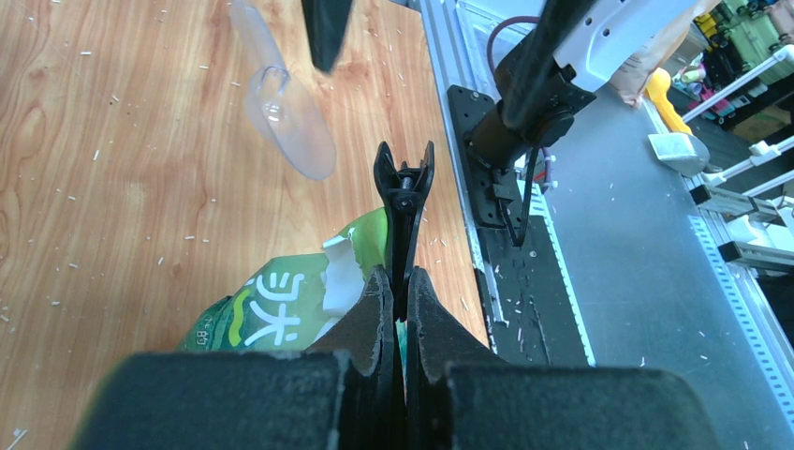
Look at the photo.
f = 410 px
What lateral correction lines the TCP up with the translucent scoop? In inches, please.
4.6 inches to the left
Compute the depth of the translucent scoop in camera coordinates. In inches, please.
15.1 inches
